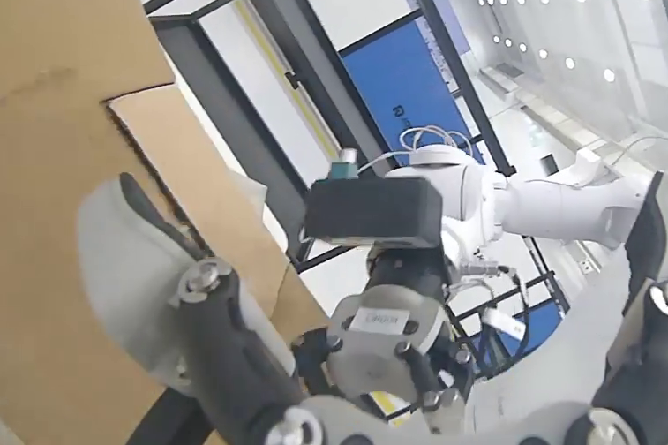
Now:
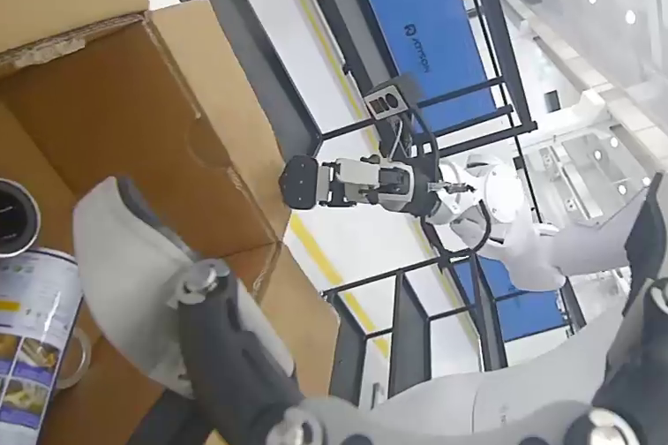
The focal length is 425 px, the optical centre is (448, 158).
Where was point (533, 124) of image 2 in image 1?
[514, 172]
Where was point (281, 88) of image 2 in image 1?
[283, 172]
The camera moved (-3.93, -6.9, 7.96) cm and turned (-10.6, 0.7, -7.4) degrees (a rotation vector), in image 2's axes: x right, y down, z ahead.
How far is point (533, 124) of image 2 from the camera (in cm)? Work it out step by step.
Same point in image 1: (514, 172)
Lens distortion: small
Corrected for the turn = (514, 172) rotated by (10.6, -0.7, 7.4) degrees = (512, 101)
Parallax in y = 101 − 124 = -23 px
Pixels from centre = 101 − 158 = -57 px
Depth = (focal length × move down − pixels from centre × move ahead) / parallax = (425 × (-6.9) − (-57) × 7.96) / (-23) = (-2932.5 − (-453.72)) / (-23) = -2478.78 / (-23) = 107.8 cm
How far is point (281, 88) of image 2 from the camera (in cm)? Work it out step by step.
Same point in image 1: (283, 172)
Lens distortion: small
Corrected for the turn = (283, 172) rotated by (10.6, -0.7, 7.4) degrees = (279, 71)
Parallax in y = 71 − 88 = -17 px
Pixels from centre = 71 − 158 = -87 px
Depth = (focal length × move down − pixels from centre × move ahead) / parallax = (425 × (-6.9) − (-87) × 7.96) / (-17) = (-2932.5 − (-692.52)) / (-17) = -2239.98 / (-17) = 131.8 cm
